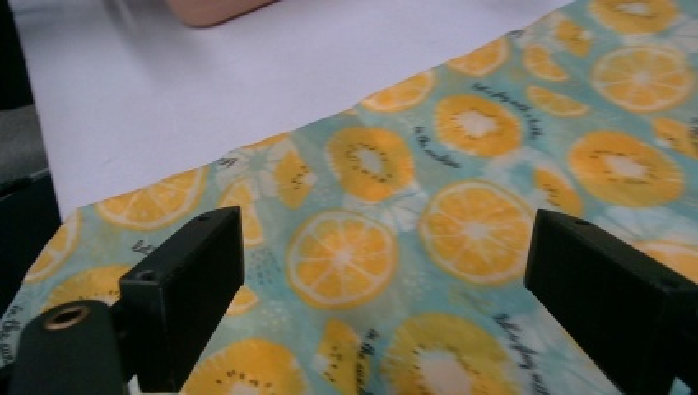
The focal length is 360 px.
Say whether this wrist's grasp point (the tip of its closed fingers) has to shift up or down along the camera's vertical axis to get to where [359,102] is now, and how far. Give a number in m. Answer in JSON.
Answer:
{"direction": "up", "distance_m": 0.062}

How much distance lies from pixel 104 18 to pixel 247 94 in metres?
0.20

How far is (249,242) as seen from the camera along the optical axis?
0.545 ft

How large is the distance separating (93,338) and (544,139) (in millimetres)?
203

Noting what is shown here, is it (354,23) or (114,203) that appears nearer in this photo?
(114,203)

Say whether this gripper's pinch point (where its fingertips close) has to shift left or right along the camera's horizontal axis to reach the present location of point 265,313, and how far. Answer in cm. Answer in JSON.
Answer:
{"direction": "left", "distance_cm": 4.4}

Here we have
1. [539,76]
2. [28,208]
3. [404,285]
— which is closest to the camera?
[404,285]

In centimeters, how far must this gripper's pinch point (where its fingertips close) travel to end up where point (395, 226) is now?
5.9

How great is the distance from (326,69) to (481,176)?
133 millimetres

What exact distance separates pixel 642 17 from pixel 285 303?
0.27 metres

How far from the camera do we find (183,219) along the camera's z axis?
172 mm

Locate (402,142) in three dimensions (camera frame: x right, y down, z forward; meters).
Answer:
(0.030, -0.030, 0.197)

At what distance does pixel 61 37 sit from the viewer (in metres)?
0.32

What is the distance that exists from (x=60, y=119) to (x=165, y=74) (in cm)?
7.7

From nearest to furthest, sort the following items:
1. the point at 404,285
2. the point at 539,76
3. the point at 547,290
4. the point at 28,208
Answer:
the point at 547,290 < the point at 404,285 < the point at 539,76 < the point at 28,208

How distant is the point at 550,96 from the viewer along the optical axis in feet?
0.67

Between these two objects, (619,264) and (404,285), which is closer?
(619,264)

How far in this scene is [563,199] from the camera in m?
0.17

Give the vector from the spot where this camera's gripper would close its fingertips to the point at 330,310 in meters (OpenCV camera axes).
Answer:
(-0.017, 0.041, 0.037)

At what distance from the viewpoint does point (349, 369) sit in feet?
0.45

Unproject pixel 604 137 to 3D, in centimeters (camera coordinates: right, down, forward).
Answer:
(13.4, -3.1, 18.6)

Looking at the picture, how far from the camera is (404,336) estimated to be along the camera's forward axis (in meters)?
0.14

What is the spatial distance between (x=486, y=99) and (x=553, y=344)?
0.437 ft

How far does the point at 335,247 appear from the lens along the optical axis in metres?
0.17

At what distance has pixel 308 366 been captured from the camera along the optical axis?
137mm

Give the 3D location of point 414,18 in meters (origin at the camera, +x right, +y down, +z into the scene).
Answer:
(0.050, -0.138, 0.275)

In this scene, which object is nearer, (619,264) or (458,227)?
(619,264)
